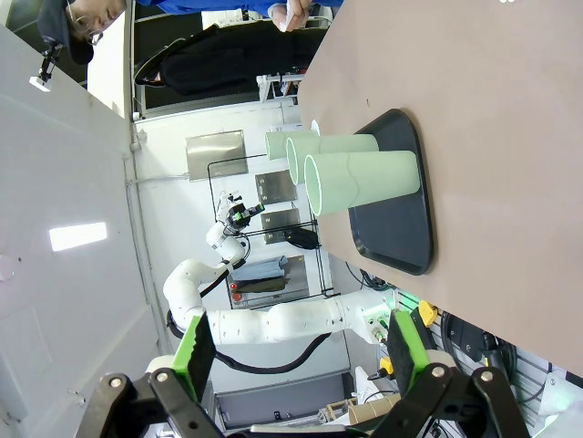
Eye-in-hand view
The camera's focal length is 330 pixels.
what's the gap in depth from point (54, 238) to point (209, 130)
214.1 centimetres
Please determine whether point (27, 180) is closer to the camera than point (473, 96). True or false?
false
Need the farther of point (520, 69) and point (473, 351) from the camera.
point (473, 351)
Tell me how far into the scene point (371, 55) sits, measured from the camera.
52.2 centimetres
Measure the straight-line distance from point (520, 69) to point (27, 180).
262.1 centimetres
